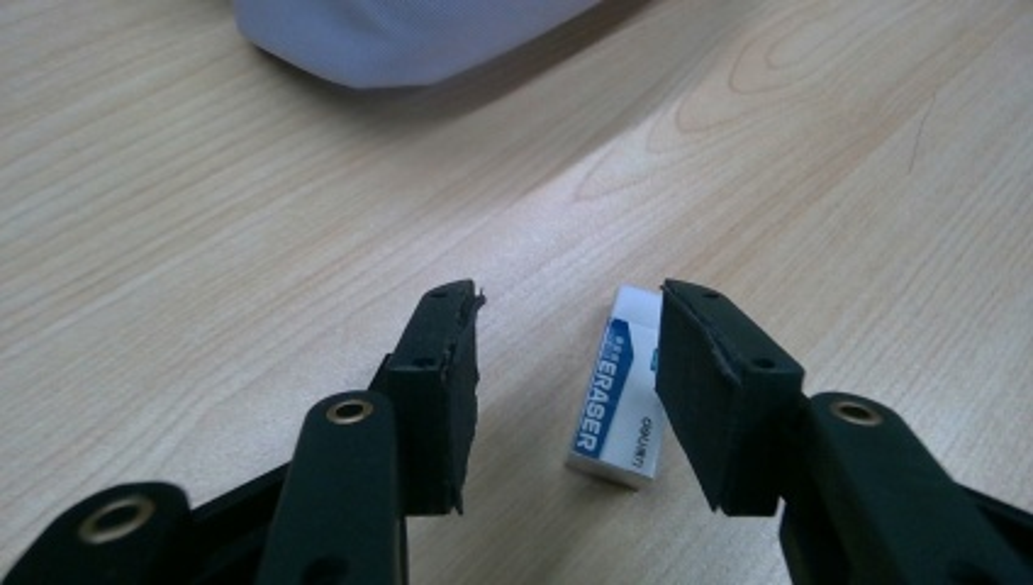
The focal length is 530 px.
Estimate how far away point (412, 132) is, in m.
0.164
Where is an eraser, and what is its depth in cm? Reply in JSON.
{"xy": [617, 396], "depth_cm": 10.3}
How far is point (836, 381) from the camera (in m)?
0.129
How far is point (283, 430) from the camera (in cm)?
11.7
